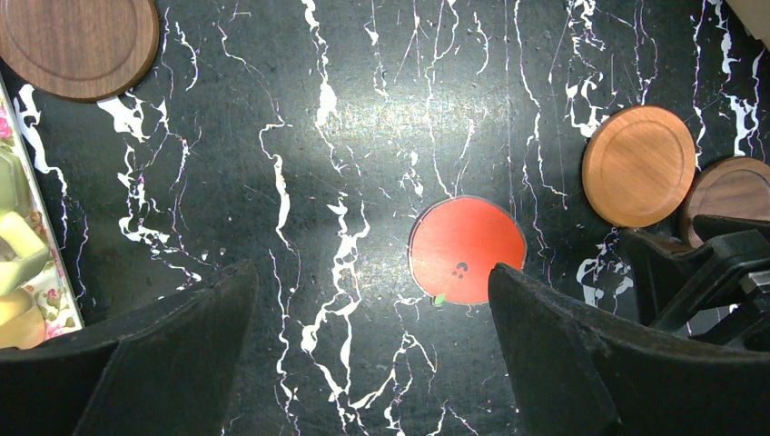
**The red coaster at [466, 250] or the floral tray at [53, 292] — which is the hand nearer to?**
the red coaster

